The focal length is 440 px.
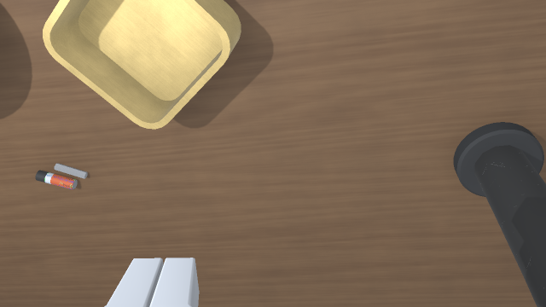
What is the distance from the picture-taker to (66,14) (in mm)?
421

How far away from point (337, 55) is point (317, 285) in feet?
1.145

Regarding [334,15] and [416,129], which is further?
[416,129]

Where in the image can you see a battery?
(56, 179)

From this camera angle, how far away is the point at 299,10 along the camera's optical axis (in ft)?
1.434

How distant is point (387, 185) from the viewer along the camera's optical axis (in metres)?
0.534

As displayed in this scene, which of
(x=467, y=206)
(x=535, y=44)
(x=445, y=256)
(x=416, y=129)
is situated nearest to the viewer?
(x=535, y=44)

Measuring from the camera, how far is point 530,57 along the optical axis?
436 mm

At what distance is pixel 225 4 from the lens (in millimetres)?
436

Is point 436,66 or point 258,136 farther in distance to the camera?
point 258,136

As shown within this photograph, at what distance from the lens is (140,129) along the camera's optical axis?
532 mm

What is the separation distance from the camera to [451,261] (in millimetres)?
586

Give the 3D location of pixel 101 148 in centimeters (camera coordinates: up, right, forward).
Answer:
(0.6, -21.8, 55.4)

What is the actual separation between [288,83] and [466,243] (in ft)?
1.040

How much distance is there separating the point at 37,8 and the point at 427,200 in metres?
0.499

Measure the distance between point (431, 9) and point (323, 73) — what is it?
0.399 feet

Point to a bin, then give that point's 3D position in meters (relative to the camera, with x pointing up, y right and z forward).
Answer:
(142, 50), at (0.112, -0.142, 0.475)

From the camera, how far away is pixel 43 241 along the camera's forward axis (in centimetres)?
65.7

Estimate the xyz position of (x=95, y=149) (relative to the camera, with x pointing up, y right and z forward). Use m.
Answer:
(0.005, -0.226, 0.556)
